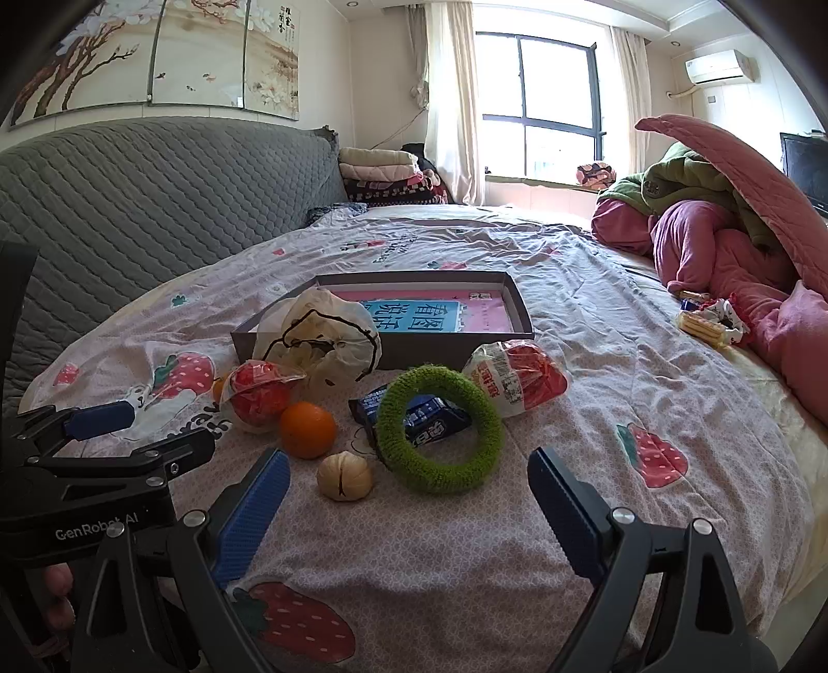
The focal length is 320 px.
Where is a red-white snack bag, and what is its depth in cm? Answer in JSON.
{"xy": [513, 372], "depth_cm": 19.8}
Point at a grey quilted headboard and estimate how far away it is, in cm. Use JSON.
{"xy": [237, 178], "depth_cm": 90.6}
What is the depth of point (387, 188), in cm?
184.7
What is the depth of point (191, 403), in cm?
24.7
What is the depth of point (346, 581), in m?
0.124
